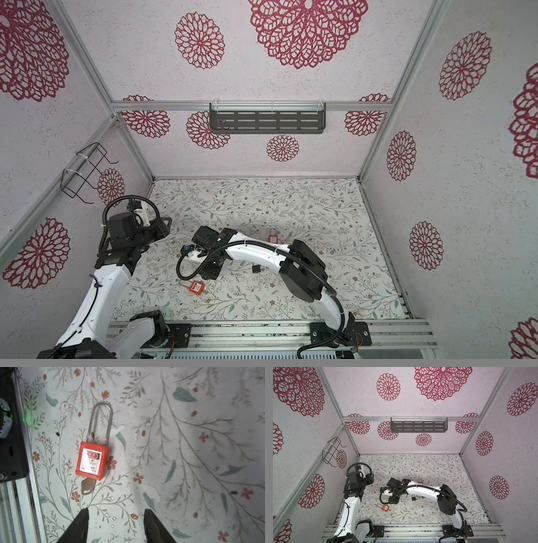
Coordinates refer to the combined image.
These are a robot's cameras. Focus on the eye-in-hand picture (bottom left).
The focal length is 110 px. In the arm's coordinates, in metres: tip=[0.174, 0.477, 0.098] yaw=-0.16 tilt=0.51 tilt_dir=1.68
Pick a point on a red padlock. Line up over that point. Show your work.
Red padlock: pixel (91, 461)
Going straight down, the gripper lands at: (123, 488)
Offset right in the picture ≈ -0.041 m
Offset up in the picture ≈ 0.040 m
Picture right, in the arm's axes = (cos(yaw), sin(yaw)) = (cos(-0.16), sin(-0.16)) = (0.987, -0.159)
Picture up, in the arm's axes = (-sin(yaw), cos(yaw)) = (0.159, 0.987)
Move = offset right * picture right + offset up * picture up = -0.041 * (0.987, -0.159) + 0.040 * (0.159, 0.987) = (-0.034, 0.046) m
New position = tip + move = (0.174, 0.477) + (-0.034, 0.046) = (0.140, 0.523) m
Length of the move = sqrt((-0.034)^2 + 0.046^2) = 0.057 m
Lined up to begin with (within 0.02 m)? 0.057 >= 0.02, so no
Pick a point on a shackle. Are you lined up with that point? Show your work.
Shackle: pixel (101, 421)
Going straight down, the gripper lands at: (123, 488)
Offset right in the picture ≈ -0.033 m
Offset up in the picture ≈ 0.096 m
Picture right, in the arm's axes = (cos(yaw), sin(yaw)) = (cos(-0.16), sin(-0.16)) = (0.987, -0.159)
Picture up, in the arm's axes = (-sin(yaw), cos(yaw)) = (0.159, 0.987)
Move = offset right * picture right + offset up * picture up = -0.033 * (0.987, -0.159) + 0.096 * (0.159, 0.987) = (-0.017, 0.100) m
New position = tip + move = (0.174, 0.477) + (-0.017, 0.100) = (0.157, 0.577) m
Length of the move = sqrt((-0.017)^2 + 0.100^2) = 0.101 m
Lined up (within 0.02 m)? 0.101 >= 0.02, so no
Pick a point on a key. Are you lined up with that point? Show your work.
Key: pixel (87, 487)
Going straight down, the gripper lands at: (123, 488)
Offset right in the picture ≈ -0.055 m
Offset up in the picture ≈ 0.000 m
Picture right, in the arm's axes = (cos(yaw), sin(yaw)) = (cos(-0.16), sin(-0.16)) = (0.987, -0.159)
Picture up, in the arm's axes = (-sin(yaw), cos(yaw)) = (0.159, 0.987)
Move = offset right * picture right + offset up * picture up = -0.055 * (0.987, -0.159) + 0.000 * (0.159, 0.987) = (-0.054, 0.009) m
New position = tip + move = (0.174, 0.477) + (-0.054, 0.009) = (0.120, 0.486) m
Length of the move = sqrt((-0.054)^2 + 0.009^2) = 0.055 m
Lined up (within 0.02 m)? 0.055 >= 0.02, so no
